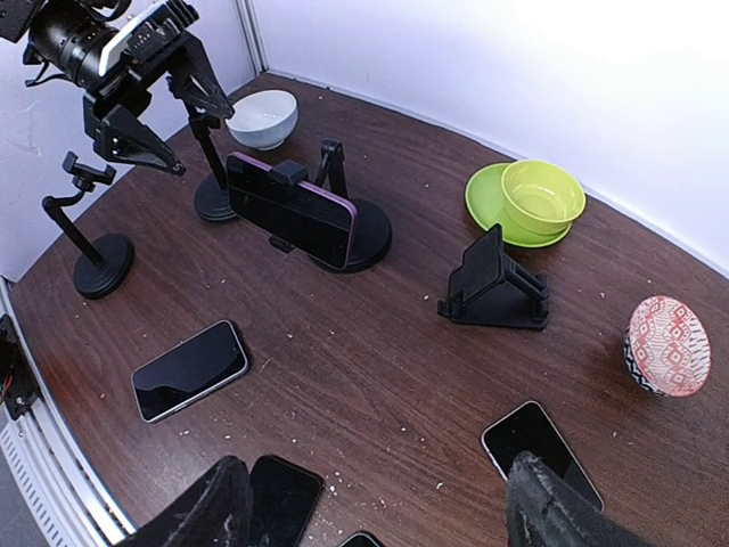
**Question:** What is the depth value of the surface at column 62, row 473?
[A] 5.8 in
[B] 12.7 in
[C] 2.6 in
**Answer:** [B]

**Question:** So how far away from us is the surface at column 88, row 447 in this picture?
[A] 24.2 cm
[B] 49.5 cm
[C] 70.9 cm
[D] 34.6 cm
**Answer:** [D]

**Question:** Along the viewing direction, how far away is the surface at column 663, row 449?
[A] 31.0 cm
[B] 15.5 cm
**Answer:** [A]

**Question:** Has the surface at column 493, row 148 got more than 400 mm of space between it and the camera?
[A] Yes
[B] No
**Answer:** [A]

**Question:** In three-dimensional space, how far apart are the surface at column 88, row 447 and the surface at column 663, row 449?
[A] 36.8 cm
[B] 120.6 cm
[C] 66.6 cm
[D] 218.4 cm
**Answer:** [C]

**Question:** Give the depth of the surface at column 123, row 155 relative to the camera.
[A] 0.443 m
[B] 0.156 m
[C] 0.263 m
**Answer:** [C]

